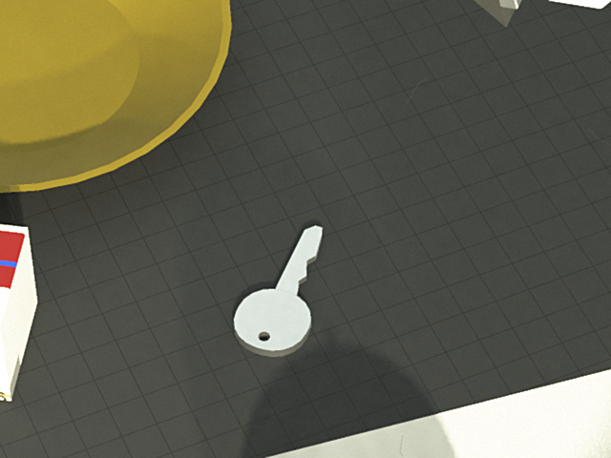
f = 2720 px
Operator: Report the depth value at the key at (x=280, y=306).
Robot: Approx. 90.4 centimetres.
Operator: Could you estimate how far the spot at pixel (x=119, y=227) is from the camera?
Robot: Approx. 93.0 centimetres.
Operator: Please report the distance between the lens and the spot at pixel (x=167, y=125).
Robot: Approx. 93.0 centimetres.
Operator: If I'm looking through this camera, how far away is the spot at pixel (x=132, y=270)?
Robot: Approx. 91.8 centimetres.
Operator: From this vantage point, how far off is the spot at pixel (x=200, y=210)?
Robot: Approx. 93.4 centimetres.
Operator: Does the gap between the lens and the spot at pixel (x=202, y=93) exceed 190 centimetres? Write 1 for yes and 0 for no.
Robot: 0
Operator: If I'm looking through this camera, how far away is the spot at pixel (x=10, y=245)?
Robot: Approx. 87.2 centimetres.
